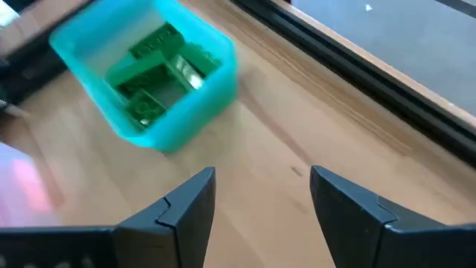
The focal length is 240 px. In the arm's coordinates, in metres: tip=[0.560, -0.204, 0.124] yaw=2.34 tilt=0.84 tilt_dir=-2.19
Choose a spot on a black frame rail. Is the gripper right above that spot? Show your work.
Black frame rail: at (436, 123)
Spot straight below the gripper: (280, 214)
Error right in the picture: about 0.145 m
Error up in the picture: about 0.072 m
Picture right, in the arm's axes = (cos(yaw), sin(yaw)) = (cos(2.34), sin(2.34)) = (-0.696, 0.718)
Picture up, in the arm's axes = (-sin(yaw), cos(yaw)) = (-0.718, -0.696)
Move = error right * picture right + error up * picture up = 0.145 * (-0.696, 0.718) + 0.072 * (-0.718, -0.696) = (-0.153, 0.054) m
Target = tip + move = (0.560, -0.204) + (-0.153, 0.054) = (0.407, -0.150) m
Length of the move = sqrt((-0.153)^2 + 0.054^2) = 0.162 m
Lined up (within 0.02 m)? 0.162 >= 0.02, so no
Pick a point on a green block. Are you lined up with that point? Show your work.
Green block: at (201, 59)
Spot straight below the gripper: (280, 214)
Error right in the picture: about -0.072 m
Error up in the picture: about 0.157 m
Picture right, in the arm's axes = (cos(yaw), sin(yaw)) = (cos(2.34), sin(2.34)) = (-0.696, 0.718)
Picture up, in the arm's axes = (-sin(yaw), cos(yaw)) = (-0.718, -0.696)
Move = error right * picture right + error up * picture up = -0.072 * (-0.696, 0.718) + 0.157 * (-0.718, -0.696) = (-0.063, -0.161) m
Target = tip + move = (0.560, -0.204) + (-0.063, -0.161) = (0.497, -0.365) m
Length of the move = sqrt((-0.063)^2 + (-0.161)^2) = 0.173 m
Lined up (within 0.02 m)? 0.173 >= 0.02, so no
